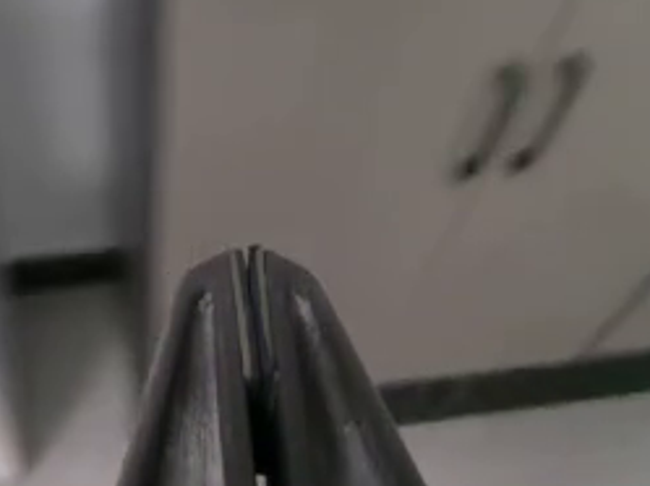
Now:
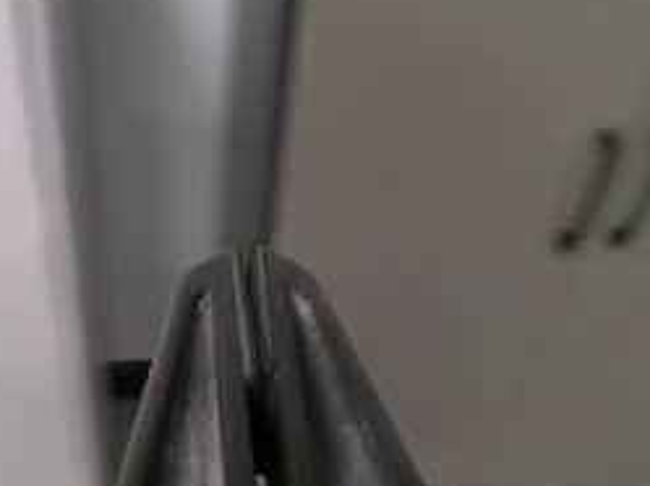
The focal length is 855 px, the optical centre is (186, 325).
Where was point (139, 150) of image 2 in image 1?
[11, 50]
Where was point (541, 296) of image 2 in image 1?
[440, 217]
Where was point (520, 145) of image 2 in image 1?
[417, 84]
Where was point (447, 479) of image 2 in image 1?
hidden
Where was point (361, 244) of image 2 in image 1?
[252, 188]
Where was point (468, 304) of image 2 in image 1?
[366, 231]
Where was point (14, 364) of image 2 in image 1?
out of view
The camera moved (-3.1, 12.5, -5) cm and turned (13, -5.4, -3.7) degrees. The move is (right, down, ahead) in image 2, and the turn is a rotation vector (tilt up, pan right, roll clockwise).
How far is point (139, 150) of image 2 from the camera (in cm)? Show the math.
In image 1: (11, 50)
Lens distortion: small
With the camera's turn undone = (11, 50) rotated by (-13, 5.4, 3.7) degrees = (111, 248)
Parallax in y = 248 − 150 = 98 px
Pixels from centre = 248 − 325 = -77 px
Depth = (focal length × move down − pixels from centre × move ahead) / parallax = (855 × 12.5 − (-77) × (-5)) / 98 = (10687.5 − 385) / 98 = 10302.5 / 98 = 105.1 cm
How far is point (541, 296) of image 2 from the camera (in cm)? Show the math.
In image 1: (440, 217)
Lens distortion: small
With the camera's turn undone = (440, 217) rotated by (-13, 5.4, 3.7) degrees = (531, 431)
Parallax in y = 431 − 296 = 135 px
Pixels from centre = 431 − 325 = 106 px
Depth = (focal length × move down − pixels from centre × move ahead) / parallax = (855 × 12.5 − 106 × (-5)) / 135 = (10687.5 − (-530)) / 135 = 11217.5 / 135 = 83.1 cm
